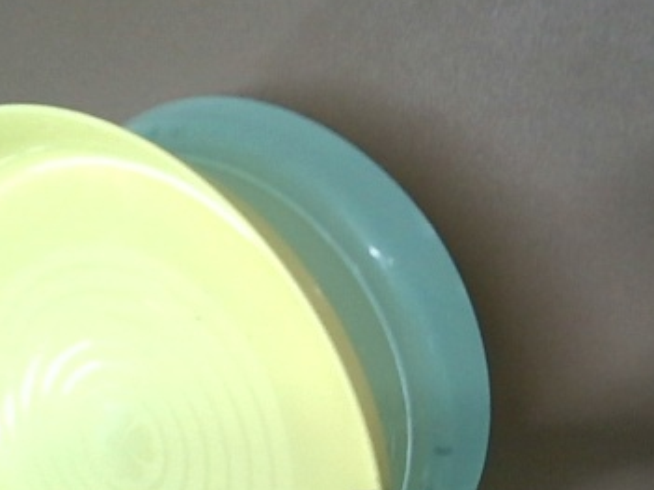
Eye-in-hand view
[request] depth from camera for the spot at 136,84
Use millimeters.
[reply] 260
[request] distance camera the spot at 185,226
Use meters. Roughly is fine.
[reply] 0.21
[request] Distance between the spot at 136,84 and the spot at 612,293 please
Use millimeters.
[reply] 172
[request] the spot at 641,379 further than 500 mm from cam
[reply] No
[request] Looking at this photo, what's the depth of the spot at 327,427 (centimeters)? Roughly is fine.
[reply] 20
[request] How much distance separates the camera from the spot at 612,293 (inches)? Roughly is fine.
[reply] 7
